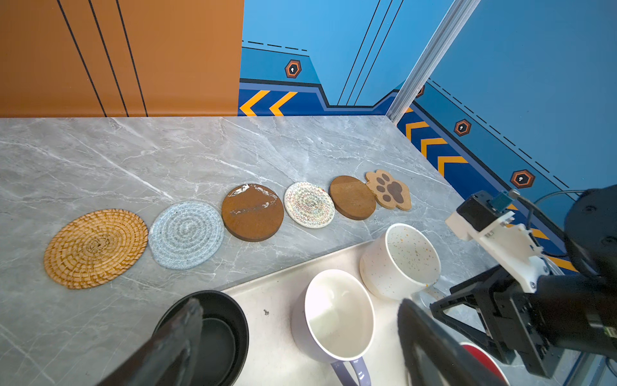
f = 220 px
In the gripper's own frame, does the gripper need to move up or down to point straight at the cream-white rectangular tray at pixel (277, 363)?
down
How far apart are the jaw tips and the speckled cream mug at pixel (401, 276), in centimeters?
24.9 cm
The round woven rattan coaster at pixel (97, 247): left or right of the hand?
left
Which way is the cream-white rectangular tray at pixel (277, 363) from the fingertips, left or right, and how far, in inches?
left by 1.1 in
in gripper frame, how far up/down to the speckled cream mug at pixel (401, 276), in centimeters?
down by 14.3 cm
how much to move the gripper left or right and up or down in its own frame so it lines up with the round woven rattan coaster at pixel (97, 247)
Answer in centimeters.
left by 27.1 cm; down by 10.9 cm
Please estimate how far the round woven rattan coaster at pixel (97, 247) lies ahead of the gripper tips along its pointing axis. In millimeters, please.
170 mm
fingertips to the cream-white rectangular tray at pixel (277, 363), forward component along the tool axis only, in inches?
3.5 in
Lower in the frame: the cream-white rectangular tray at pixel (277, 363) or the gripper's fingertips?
the cream-white rectangular tray at pixel (277, 363)
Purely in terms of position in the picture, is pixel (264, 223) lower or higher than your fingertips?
higher
